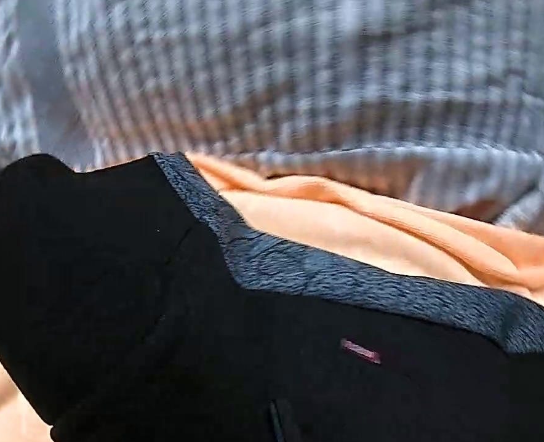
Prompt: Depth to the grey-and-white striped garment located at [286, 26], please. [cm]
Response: 21.8 cm

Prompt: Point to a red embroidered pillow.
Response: I can't spot any red embroidered pillow.

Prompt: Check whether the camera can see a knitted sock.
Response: no

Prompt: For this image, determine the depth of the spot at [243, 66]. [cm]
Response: 23.6 cm

